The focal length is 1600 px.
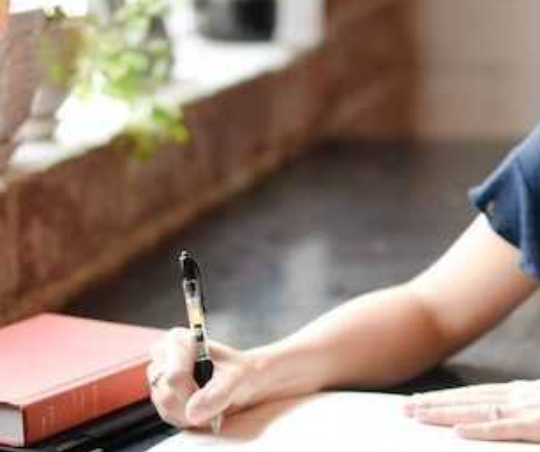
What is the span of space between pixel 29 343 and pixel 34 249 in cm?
35

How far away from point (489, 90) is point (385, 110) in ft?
0.81

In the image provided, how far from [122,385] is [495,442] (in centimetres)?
35

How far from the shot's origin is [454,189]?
2.55 meters

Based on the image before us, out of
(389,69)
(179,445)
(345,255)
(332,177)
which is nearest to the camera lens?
(179,445)

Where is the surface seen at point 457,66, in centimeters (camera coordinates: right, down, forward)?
(43, -36, 359)

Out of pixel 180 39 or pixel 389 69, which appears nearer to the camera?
pixel 180 39

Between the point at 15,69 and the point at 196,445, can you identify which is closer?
the point at 196,445

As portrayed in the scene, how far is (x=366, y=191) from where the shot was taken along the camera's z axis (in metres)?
2.57

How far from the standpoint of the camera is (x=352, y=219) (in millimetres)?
2351

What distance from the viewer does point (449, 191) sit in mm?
2533

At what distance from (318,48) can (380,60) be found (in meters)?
0.46

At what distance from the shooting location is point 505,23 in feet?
11.6

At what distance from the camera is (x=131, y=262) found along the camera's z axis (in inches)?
85.8

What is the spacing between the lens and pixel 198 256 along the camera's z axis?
7.16ft

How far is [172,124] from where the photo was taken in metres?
2.22

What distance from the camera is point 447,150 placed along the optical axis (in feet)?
9.61

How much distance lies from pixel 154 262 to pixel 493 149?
1002mm

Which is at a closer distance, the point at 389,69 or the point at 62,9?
the point at 62,9

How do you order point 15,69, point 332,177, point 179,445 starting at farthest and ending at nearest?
point 332,177
point 15,69
point 179,445

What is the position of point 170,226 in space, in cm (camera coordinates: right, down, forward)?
(-14, 0, 234)

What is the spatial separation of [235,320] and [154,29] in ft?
2.54

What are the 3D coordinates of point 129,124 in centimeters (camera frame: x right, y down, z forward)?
(-19, -14, 218)
